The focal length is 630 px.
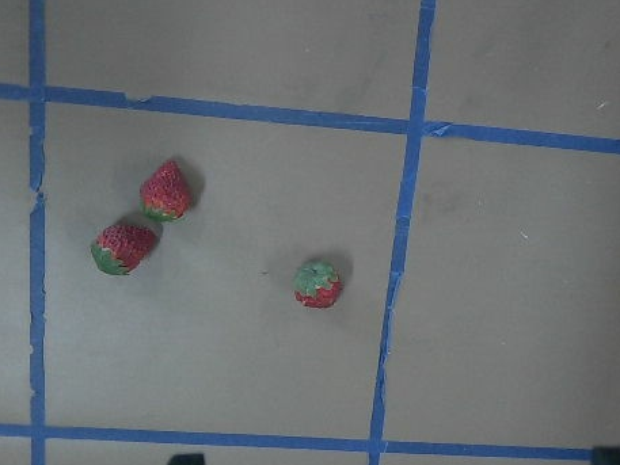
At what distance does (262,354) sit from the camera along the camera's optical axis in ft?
1.477

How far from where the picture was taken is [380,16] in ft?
1.314

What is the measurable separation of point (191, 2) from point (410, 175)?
17.7cm

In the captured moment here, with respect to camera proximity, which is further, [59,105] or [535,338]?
[535,338]

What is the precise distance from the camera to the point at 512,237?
1.429 feet

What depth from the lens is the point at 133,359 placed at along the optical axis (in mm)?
448

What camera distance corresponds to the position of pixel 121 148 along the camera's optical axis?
0.416 m

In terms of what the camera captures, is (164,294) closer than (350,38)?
No

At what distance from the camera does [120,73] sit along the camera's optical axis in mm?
405

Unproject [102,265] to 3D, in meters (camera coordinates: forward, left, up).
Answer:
(0.404, 0.130, -0.021)

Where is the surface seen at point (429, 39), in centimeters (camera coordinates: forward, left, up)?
(40.4, -7.7, 12.4)

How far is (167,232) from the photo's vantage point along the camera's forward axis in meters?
0.429

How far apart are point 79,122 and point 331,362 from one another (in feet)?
0.769

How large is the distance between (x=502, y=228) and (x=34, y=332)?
0.330 m

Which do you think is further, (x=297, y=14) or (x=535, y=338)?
(x=535, y=338)

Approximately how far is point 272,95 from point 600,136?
224 mm

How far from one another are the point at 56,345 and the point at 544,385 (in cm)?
35.2

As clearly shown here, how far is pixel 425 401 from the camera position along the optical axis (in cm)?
46.2

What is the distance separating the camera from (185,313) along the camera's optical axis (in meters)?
0.442

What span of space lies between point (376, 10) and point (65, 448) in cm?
37.2

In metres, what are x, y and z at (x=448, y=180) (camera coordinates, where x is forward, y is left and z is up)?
(0.426, -0.094, 0.035)
